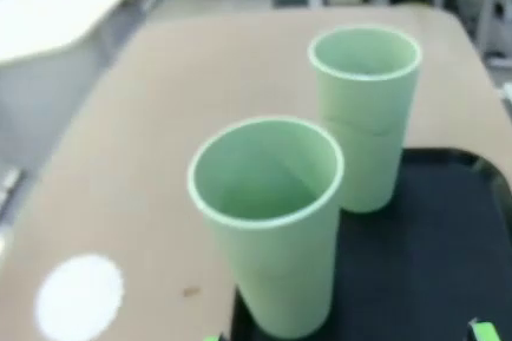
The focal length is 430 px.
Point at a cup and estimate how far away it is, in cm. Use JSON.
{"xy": [264, 181], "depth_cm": 29.7}
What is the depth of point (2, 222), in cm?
167.6
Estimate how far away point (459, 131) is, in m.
0.498
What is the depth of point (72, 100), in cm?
121.5
